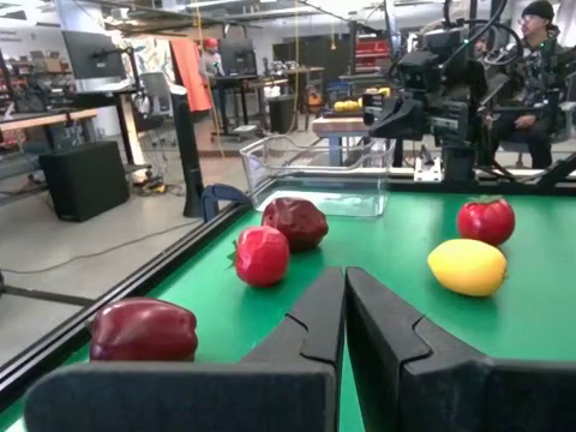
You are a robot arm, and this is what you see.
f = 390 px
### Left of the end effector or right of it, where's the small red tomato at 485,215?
Should be right.

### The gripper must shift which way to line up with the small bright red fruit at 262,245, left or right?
Should be left.

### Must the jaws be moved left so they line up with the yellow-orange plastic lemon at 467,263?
Nope.

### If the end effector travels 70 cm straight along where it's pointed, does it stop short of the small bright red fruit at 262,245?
Nope.

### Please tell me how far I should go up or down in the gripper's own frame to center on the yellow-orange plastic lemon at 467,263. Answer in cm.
Shift 11.5 cm down.

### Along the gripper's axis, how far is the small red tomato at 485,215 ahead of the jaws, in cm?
Roughly 34.7 cm ahead of the tips.

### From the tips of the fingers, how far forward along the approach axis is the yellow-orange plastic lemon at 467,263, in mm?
248 mm ahead.

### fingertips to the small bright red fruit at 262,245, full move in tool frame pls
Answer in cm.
Move 6.4 cm left, 11.4 cm down and 29.0 cm forward.

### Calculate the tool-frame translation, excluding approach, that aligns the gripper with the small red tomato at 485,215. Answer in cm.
Aligning the claw with the small red tomato at 485,215 in the gripper's frame takes 19.9 cm right and 10.0 cm down.

